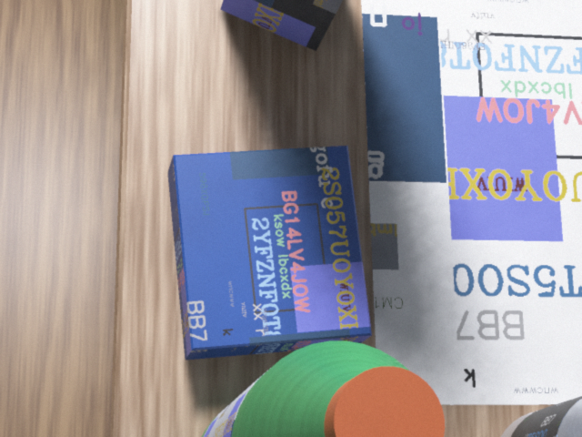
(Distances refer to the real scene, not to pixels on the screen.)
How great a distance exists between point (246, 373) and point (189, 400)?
26 millimetres

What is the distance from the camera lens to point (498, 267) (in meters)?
0.576

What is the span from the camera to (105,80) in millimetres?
1324

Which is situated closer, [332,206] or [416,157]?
[332,206]

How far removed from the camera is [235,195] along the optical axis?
53.6 cm

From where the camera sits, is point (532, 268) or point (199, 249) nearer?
point (199, 249)

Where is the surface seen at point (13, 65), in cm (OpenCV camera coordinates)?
(-27.3, -15.1, 131.2)

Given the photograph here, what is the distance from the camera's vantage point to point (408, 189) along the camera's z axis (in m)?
0.578

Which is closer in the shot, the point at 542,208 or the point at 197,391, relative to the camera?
the point at 197,391

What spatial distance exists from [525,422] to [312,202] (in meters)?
0.123

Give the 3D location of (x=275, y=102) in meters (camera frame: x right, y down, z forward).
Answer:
(-0.007, -0.050, 0.577)

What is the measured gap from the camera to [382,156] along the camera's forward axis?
57.9 centimetres

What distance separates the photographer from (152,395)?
53.6cm

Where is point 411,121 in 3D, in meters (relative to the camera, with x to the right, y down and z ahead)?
(0.053, -0.043, 0.586)

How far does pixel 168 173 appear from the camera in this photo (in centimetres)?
55.6

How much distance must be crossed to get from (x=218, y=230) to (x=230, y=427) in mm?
120

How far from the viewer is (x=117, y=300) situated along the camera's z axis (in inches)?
21.47

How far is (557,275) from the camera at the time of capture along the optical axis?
580 mm

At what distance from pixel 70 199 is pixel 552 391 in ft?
2.613

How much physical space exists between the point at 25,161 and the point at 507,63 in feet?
2.539

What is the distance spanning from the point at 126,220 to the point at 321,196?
0.082m
